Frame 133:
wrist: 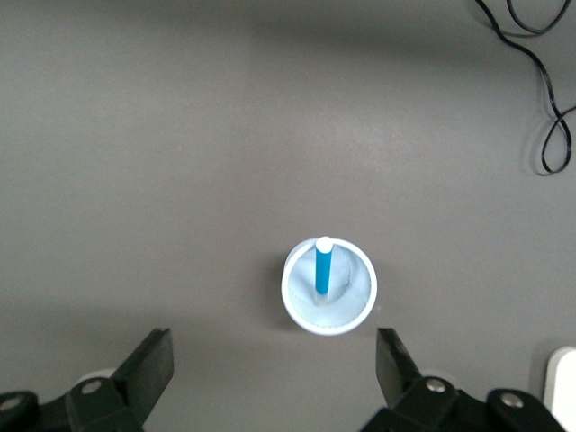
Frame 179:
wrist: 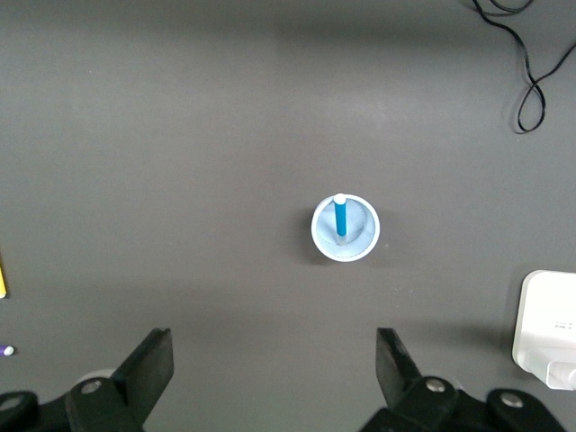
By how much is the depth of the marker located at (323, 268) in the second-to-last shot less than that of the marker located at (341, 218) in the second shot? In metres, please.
0.140

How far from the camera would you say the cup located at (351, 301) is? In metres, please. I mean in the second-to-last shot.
0.379

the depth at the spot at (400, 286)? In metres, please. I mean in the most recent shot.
0.570

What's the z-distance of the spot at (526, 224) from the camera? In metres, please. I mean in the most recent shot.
0.550

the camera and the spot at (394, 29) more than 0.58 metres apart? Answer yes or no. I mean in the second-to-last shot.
no

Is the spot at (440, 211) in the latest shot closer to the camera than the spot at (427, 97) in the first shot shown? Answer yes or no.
no

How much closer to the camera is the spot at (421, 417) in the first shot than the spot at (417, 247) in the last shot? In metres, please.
0.471

